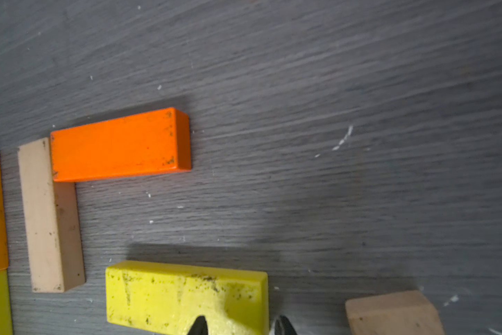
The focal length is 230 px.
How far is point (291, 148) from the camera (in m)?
0.109
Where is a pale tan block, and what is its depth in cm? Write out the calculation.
Location: (47, 214)
Endpoints: (24, 218), (78, 212)
Size in pixels = √((78 − 24)² + (218 − 212)²) = 54 px
Real size ≈ 3.3 cm
Depth = focal length × real size / size in pixels = 230 × 3.3 / 54 = 14.1 cm
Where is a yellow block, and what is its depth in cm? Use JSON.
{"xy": [177, 300], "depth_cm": 11.2}
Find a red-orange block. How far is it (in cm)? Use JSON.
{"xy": [119, 146], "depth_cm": 12.5}
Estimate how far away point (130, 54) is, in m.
0.140
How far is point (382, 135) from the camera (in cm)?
9.7
